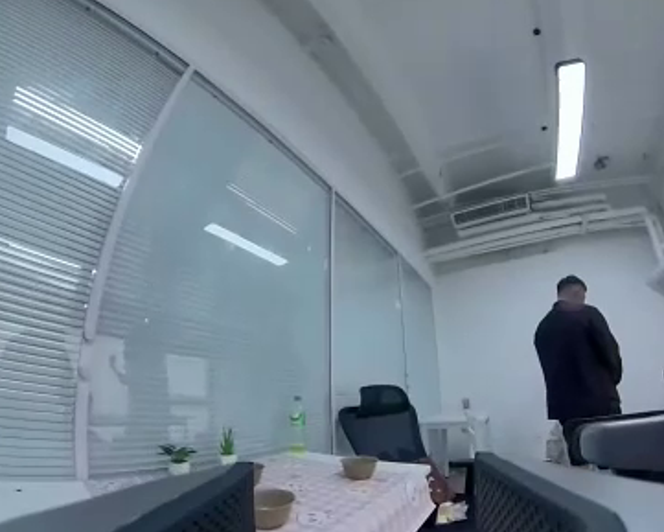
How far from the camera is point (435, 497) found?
0.959m

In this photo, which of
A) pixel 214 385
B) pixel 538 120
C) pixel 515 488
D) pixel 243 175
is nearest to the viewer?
pixel 515 488

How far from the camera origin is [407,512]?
475 mm

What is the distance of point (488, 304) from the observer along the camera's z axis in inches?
121.31

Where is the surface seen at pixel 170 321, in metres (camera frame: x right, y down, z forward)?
(-0.531, 0.163, 0.836)

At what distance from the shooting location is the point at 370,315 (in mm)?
1940

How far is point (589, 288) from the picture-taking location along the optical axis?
2461mm

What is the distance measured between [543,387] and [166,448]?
132.72 inches

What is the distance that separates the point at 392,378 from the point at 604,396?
1449mm

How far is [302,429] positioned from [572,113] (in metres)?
2.637

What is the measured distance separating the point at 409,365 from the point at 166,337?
6.724ft

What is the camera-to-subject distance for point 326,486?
58.4 centimetres

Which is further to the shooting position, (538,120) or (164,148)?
(538,120)

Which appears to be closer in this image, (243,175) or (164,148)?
(164,148)

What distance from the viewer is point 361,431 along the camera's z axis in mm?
1266

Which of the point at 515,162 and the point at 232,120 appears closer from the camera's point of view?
the point at 232,120

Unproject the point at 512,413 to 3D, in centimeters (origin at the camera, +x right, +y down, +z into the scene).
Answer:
(200.0, 158.3, 238.6)

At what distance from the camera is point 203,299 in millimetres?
960

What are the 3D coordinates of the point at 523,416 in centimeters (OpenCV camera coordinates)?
(209.9, 159.9, 230.1)

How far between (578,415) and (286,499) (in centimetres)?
164.6

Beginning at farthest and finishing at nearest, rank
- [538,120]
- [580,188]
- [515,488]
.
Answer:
[580,188] > [538,120] > [515,488]

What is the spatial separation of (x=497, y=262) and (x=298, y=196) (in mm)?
2864

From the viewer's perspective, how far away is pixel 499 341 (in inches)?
110.85
